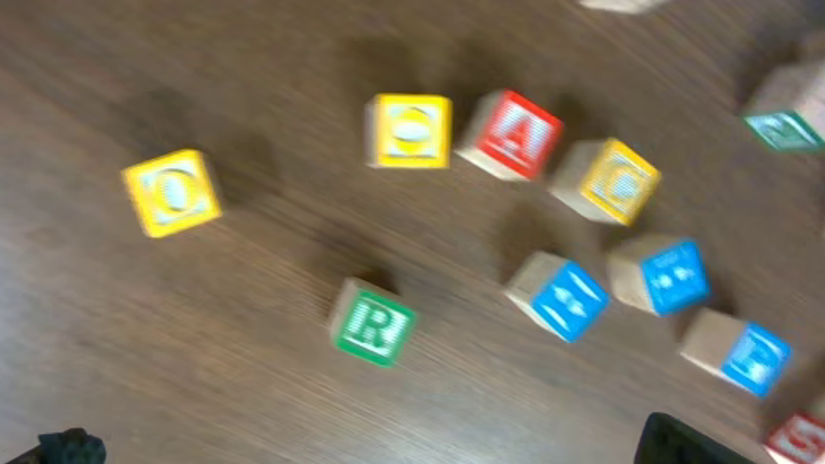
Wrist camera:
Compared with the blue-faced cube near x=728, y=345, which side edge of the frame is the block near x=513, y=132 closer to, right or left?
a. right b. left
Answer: b. left
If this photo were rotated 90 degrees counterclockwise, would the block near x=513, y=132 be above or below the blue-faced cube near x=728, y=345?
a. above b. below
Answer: b. below
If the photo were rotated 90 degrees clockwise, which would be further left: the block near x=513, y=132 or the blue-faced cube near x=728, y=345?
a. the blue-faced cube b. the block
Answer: a. the blue-faced cube
